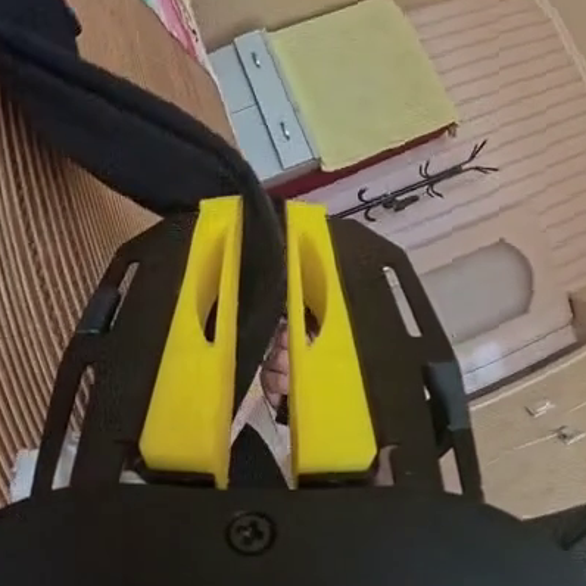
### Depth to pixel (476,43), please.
Approximately 2.39 meters

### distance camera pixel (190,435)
Approximately 0.07 meters

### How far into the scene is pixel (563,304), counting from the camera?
Approximately 2.51 meters

